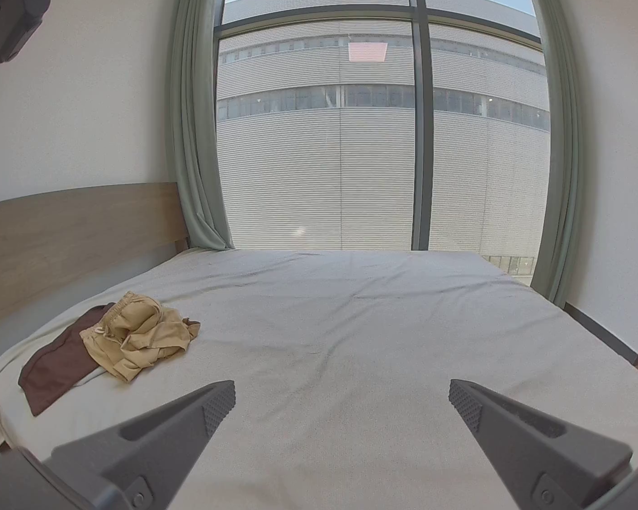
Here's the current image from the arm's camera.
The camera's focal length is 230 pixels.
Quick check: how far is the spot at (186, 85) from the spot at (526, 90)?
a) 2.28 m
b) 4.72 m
a
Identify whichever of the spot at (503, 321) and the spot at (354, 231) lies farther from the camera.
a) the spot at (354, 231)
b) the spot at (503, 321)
a
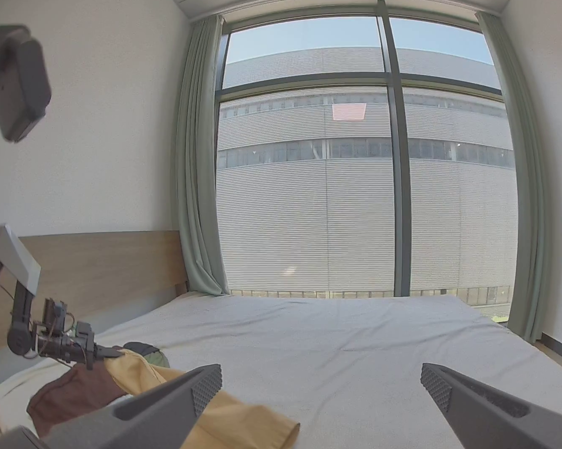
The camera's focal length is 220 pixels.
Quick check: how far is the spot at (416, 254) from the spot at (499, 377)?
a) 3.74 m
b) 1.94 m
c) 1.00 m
c
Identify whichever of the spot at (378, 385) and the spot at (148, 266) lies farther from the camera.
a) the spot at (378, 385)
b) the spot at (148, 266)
b
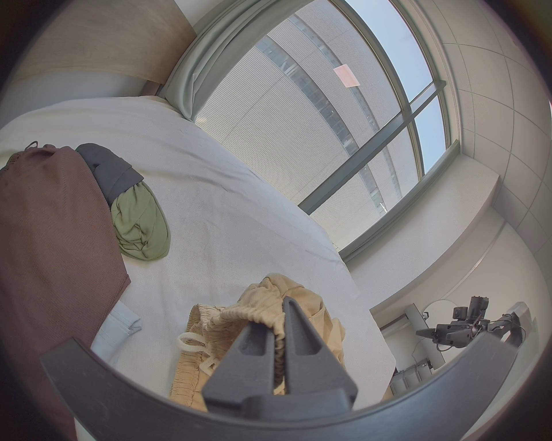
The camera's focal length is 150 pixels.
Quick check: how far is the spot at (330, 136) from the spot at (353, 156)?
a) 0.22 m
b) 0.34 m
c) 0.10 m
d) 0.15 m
b
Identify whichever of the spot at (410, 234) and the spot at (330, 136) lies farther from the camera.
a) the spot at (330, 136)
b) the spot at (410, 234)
b
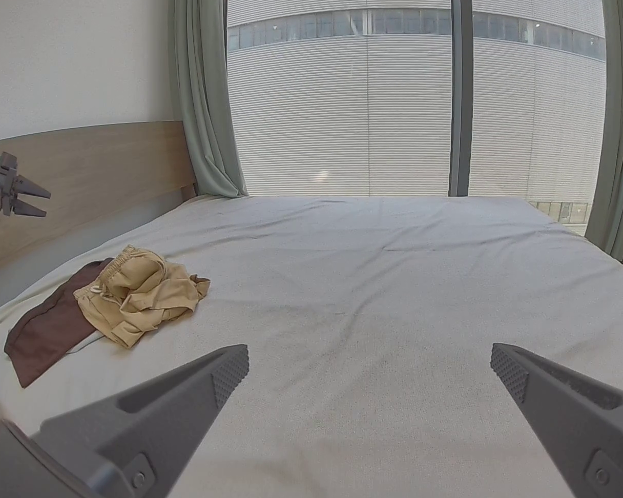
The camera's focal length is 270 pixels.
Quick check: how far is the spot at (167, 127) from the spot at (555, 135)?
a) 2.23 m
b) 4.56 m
a
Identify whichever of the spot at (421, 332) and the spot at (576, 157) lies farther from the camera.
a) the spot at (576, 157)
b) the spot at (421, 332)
a
